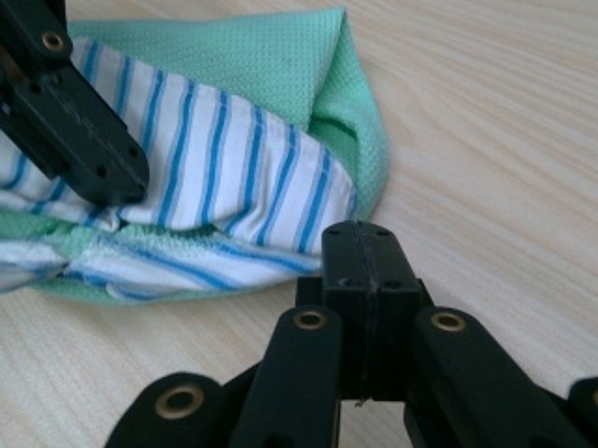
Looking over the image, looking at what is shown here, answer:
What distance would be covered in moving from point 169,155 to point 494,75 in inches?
5.82

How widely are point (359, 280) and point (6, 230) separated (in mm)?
133

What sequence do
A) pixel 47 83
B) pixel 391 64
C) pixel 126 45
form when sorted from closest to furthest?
pixel 47 83 < pixel 126 45 < pixel 391 64

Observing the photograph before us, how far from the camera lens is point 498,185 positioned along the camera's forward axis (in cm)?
15.5

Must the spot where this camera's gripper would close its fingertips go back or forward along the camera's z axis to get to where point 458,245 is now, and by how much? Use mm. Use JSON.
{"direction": "forward", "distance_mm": 33}

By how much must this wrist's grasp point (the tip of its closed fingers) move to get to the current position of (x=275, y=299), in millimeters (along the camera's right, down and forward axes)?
(-21, 20, 30)

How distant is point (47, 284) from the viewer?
139mm

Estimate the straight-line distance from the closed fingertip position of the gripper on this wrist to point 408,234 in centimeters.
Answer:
4.6

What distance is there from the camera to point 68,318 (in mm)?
146

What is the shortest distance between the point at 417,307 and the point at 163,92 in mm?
126

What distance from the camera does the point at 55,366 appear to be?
5.44 inches

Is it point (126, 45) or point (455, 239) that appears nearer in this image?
point (455, 239)

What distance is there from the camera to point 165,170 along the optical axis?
5.42 inches

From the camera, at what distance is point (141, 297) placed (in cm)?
13.1

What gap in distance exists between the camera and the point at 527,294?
13.4cm

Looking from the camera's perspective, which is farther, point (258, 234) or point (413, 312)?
point (258, 234)

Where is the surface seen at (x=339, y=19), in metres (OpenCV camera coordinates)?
(0.017, -0.085, 0.167)

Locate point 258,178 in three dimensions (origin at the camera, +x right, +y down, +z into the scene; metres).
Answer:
(-0.013, -0.015, 0.132)

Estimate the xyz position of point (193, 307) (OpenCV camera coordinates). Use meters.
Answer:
(-0.037, 0.029, 0.144)

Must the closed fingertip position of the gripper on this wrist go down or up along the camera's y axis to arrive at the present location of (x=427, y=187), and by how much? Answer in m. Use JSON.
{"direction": "up", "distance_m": 0.021}

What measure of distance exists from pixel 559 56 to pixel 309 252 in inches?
6.39

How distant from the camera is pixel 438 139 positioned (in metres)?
0.17

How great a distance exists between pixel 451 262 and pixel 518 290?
24mm

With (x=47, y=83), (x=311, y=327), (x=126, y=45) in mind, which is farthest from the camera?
(x=126, y=45)

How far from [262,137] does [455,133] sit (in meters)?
0.09

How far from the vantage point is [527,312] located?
13.1 centimetres

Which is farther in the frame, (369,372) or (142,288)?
(142,288)
